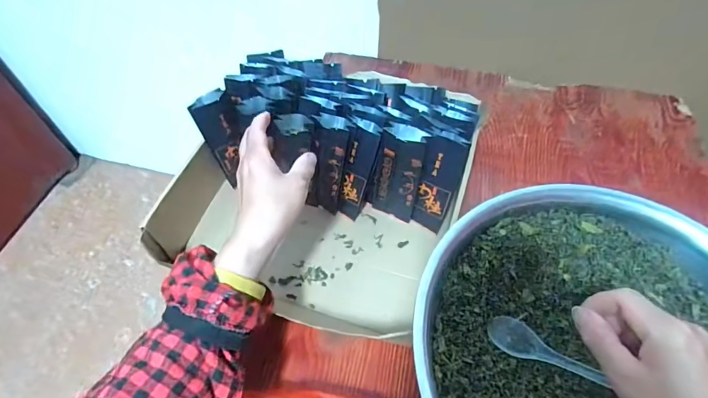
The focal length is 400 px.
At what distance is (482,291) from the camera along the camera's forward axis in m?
0.40

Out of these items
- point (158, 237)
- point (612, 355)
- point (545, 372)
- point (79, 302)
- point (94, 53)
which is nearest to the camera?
point (612, 355)

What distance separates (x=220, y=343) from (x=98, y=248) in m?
0.94

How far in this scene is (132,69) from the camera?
1.53 m

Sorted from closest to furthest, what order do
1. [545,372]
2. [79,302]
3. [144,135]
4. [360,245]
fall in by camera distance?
[545,372] < [360,245] < [79,302] < [144,135]

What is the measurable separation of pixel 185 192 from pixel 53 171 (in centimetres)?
95.6

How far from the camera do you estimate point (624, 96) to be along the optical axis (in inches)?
25.32

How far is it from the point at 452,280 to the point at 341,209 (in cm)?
18.1

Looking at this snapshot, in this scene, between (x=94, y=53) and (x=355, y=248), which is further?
(x=94, y=53)

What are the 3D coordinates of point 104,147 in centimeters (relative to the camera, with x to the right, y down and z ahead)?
(-95.8, -19.7, 152.1)

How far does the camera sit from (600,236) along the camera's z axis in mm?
403

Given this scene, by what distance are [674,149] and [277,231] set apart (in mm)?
578

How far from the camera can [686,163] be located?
55.2 centimetres

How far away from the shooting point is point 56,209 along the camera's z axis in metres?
1.13

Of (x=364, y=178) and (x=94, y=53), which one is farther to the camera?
(x=94, y=53)

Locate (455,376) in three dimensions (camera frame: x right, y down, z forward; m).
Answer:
(0.093, 0.162, 0.361)

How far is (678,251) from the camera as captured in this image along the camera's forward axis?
39.3 centimetres

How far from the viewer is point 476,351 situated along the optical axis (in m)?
0.38

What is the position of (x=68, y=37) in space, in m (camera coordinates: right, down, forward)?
(-0.947, -0.536, 1.314)

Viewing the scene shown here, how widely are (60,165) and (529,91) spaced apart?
4.169 feet

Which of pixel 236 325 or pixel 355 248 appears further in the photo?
pixel 355 248

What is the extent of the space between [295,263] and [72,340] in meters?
0.81

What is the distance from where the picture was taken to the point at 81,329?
37.72 inches
